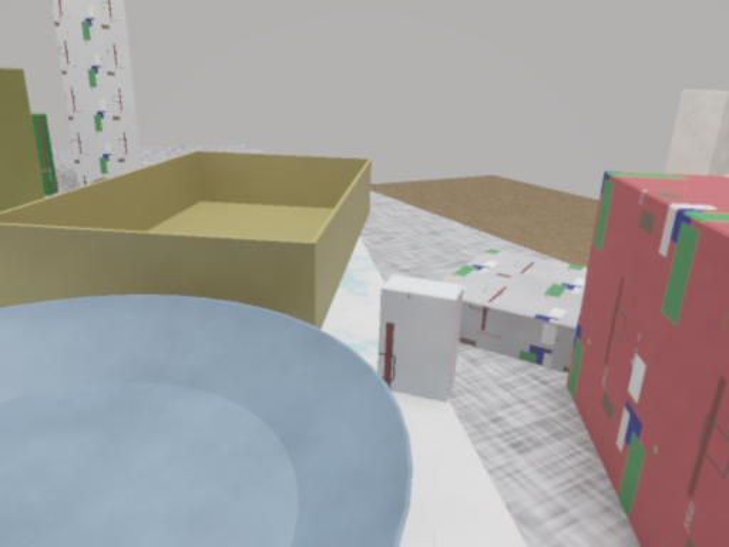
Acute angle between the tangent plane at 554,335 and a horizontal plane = 90 degrees
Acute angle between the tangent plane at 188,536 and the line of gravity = 90 degrees
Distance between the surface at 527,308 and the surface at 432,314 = 3.3 in
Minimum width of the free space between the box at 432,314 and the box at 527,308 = 1.9 in
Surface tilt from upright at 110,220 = 0 degrees
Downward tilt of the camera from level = 20 degrees
